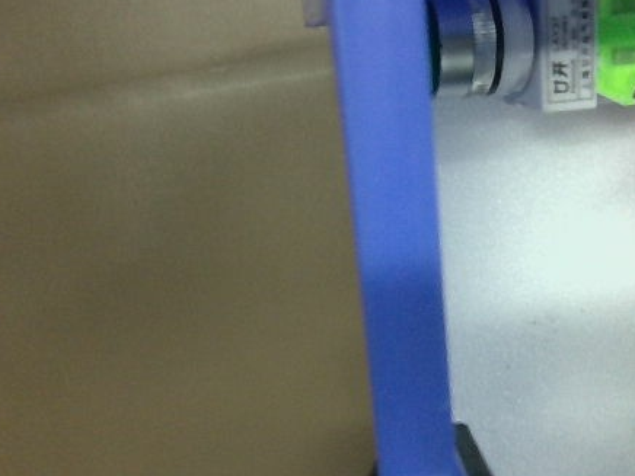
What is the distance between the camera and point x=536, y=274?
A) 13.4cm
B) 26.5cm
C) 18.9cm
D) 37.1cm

B

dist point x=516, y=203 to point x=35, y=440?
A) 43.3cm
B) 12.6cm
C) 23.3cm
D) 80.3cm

C

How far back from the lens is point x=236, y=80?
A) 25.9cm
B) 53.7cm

A

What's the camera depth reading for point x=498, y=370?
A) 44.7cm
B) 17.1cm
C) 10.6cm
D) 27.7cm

D

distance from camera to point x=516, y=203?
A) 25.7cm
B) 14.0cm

A

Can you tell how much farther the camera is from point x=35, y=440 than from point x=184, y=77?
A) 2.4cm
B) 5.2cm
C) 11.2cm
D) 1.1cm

B

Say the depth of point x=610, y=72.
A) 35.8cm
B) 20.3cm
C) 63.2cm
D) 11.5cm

B

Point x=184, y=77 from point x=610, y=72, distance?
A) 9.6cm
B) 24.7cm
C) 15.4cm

C

